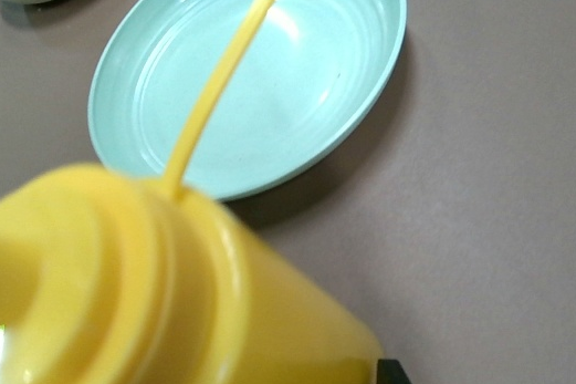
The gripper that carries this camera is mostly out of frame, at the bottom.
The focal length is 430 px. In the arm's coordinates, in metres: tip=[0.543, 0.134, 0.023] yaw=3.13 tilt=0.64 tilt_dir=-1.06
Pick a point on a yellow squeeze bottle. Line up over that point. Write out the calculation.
Yellow squeeze bottle: pixel (119, 333)
Going straight down, the gripper lands at: (255, 369)
Gap right in the picture ~ 0.035 m (measured in the arm's xy plane; from this camera angle, the point appears left of the landing spot)
Gap up in the picture ~ -0.006 m (measured in the arm's xy plane; from this camera angle, the point appears above the landing spot)
Picture right, in the arm's axes = (cos(yaw), sin(yaw)) = (cos(3.13), sin(3.13)) = (-1.000, 0.012)
Picture up, in the arm's axes = (-sin(yaw), cos(yaw)) = (-0.012, -1.000)
Move = gap right * picture right + gap up * picture up = 0.035 * (-1.000, 0.012) + (-0.006) * (-0.012, -1.000) = (-0.035, 0.006) m
Goal = tip + move = (0.543, 0.134) + (-0.035, 0.006) = (0.508, 0.140) m
Distance to move = sqrt((-0.035)**2 + 0.006**2) = 0.036 m
Lined up before the move (within 0.02 m)? 0.036 >= 0.02, so no
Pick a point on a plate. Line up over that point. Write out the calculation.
Plate: pixel (316, 66)
Going straight down, the gripper lands at: (255, 369)
Gap right in the picture ~ 0.024 m
Gap up in the picture ~ 0.164 m
Picture right, in the arm's axes = (cos(yaw), sin(yaw)) = (cos(3.13), sin(3.13)) = (-1.000, 0.012)
Picture up, in the arm's axes = (-sin(yaw), cos(yaw)) = (-0.012, -1.000)
Move = gap right * picture right + gap up * picture up = 0.024 * (-1.000, 0.012) + 0.164 * (-0.012, -1.000) = (-0.026, -0.164) m
Goal = tip + move = (0.543, 0.134) + (-0.026, -0.164) = (0.517, -0.030) m
Distance to move = sqrt((-0.026)**2 + (-0.164)**2) = 0.166 m
Lined up before the move (within 0.02 m)? 0.166 >= 0.02, so no
